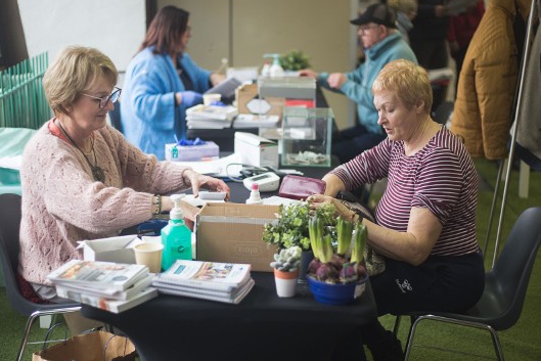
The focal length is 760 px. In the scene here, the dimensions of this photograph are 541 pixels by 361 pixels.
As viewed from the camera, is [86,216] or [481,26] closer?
[86,216]

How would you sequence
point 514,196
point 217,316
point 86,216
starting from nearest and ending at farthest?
point 217,316 → point 86,216 → point 514,196

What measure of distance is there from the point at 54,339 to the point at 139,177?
3.04ft

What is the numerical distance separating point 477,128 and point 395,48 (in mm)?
1163

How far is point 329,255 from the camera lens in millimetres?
2015

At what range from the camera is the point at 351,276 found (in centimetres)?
200

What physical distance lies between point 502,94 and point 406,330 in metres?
1.27

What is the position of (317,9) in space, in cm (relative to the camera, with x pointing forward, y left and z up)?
(705, -43, 158)

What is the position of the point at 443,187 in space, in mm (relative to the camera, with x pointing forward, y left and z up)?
(2496, -563, -23)

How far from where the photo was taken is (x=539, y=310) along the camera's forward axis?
149 inches

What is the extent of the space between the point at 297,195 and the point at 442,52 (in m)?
4.46

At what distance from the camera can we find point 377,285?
8.44ft

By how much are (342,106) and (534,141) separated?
3.78m

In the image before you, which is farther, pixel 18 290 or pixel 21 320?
pixel 21 320

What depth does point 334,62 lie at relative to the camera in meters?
7.19

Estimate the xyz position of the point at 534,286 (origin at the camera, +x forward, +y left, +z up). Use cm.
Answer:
(407, -140, -56)

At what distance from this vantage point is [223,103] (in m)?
4.70

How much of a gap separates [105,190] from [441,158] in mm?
1095

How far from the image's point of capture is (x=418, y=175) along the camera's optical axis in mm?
2569

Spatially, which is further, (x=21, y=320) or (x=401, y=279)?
(x=21, y=320)

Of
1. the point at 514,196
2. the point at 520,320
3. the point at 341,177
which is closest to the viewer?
the point at 341,177

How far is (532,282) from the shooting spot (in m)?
4.13

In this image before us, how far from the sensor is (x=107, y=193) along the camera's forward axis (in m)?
2.40
